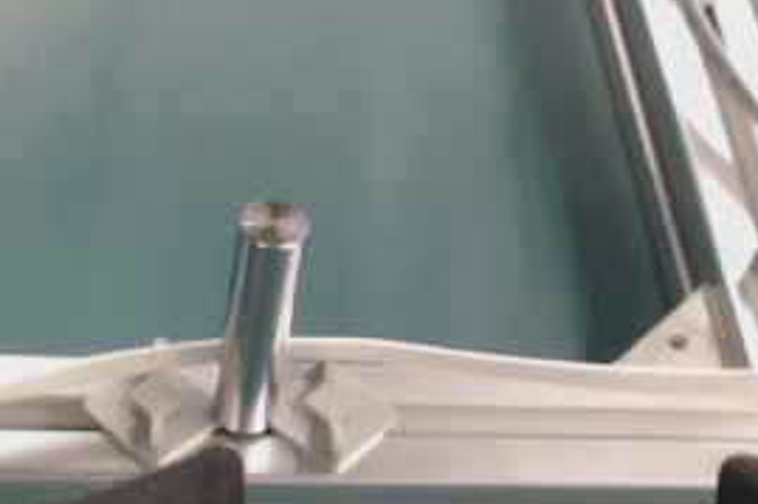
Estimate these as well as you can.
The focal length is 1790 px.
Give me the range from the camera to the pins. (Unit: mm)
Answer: Estimated at 321 millimetres.
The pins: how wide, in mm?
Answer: Somewhere near 12 millimetres.
